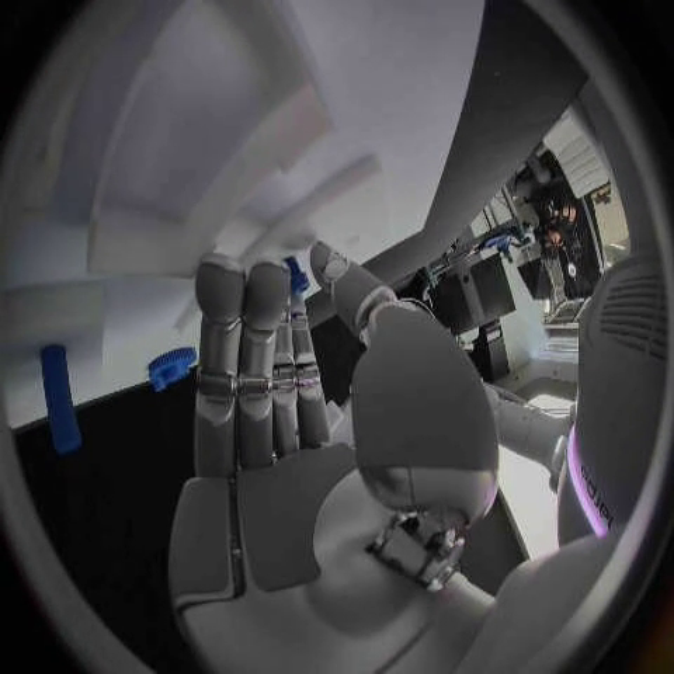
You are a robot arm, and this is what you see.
**Question:** Find the distance between point (489, 267) and the camera. (in centimetres) A rough figure will do. Just the number.
**Answer:** 83

**Question:** Next, the distance between point (336, 146) and point (489, 267). (in centimetres) A rough figure will do. Just the number.
**Answer:** 120

**Question:** Determine the additional camera distance of point (466, 306) over point (473, 193). (in centimetres) A rough figure will do. Just the number.
**Answer:** 80

**Question:** Please identify which of point (337, 211) and point (483, 280) is nearest the camera.
**Answer:** point (337, 211)

**Question:** Give me the range from the camera to point (336, 146). (in centimetres) A rough figure will do. Just the number.
**Answer:** 6

**Question:** How far does point (458, 294) lie from the point of view of this shot? (in centimetres) A rough figure will do. Just the number.
**Answer:** 98

